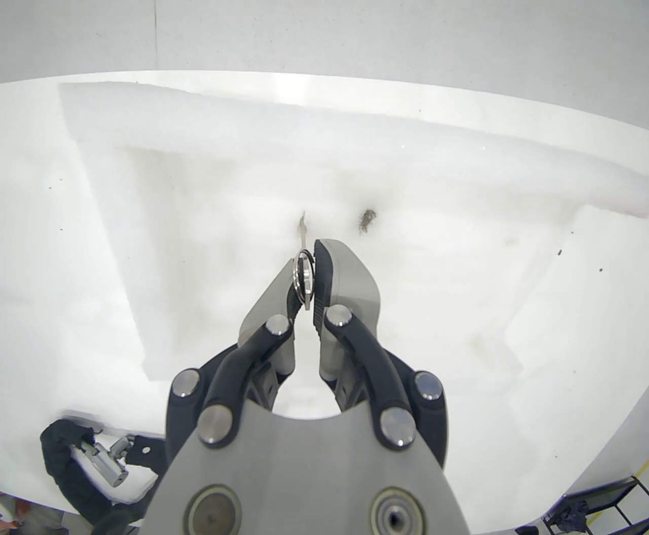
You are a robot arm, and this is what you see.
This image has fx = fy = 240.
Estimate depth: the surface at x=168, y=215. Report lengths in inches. Around 6.9 in
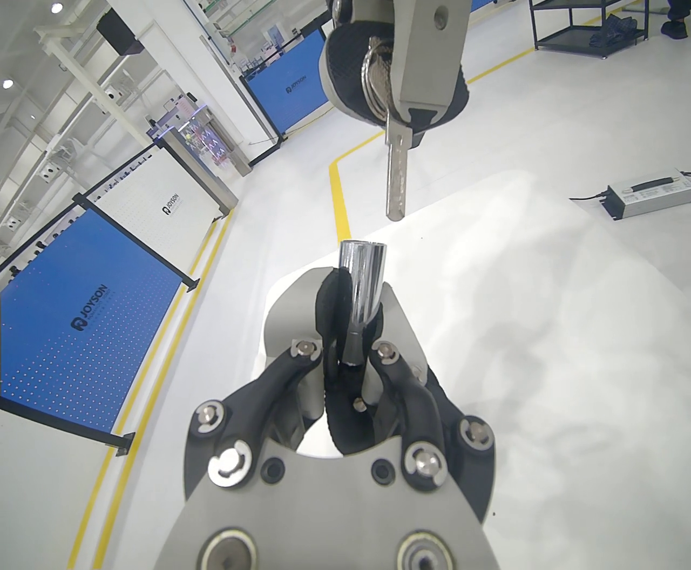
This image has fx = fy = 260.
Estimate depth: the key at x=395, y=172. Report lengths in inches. Around 3.8 in
